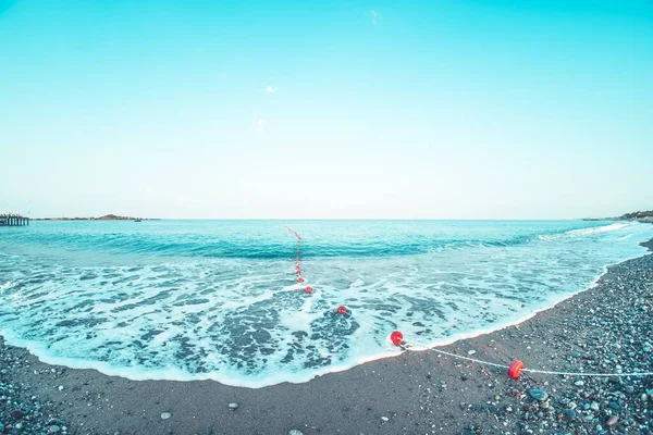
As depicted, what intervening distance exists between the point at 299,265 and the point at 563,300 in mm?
12597

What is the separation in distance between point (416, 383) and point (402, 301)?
5208 mm

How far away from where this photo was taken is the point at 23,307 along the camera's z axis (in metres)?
9.15

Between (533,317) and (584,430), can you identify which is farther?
(533,317)

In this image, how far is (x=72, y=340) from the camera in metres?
6.75

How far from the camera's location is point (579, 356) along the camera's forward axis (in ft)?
18.6

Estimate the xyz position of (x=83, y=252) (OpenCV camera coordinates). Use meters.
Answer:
(-18.94, 2.75, 23.42)

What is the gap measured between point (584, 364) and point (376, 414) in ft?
13.2

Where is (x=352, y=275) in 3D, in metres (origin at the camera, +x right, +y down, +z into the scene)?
(1.29, 2.93, 15.15)

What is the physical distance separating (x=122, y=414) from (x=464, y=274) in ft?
47.4

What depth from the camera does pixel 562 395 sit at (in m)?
4.50

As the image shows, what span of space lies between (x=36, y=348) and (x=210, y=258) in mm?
15757

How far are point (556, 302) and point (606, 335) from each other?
9.88 feet

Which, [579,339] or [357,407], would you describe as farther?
[579,339]

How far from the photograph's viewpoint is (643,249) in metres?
23.6

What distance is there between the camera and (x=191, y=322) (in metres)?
8.13

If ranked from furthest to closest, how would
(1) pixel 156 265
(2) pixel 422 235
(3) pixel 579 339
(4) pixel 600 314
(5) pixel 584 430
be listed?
(2) pixel 422 235, (1) pixel 156 265, (4) pixel 600 314, (3) pixel 579 339, (5) pixel 584 430

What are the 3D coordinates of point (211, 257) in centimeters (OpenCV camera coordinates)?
(-860, 297, 2252)

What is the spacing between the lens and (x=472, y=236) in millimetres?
42406

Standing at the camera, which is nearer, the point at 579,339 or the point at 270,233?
the point at 579,339

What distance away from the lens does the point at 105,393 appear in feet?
15.6

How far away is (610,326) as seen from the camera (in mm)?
7062

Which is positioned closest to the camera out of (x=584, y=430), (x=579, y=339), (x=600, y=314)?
(x=584, y=430)
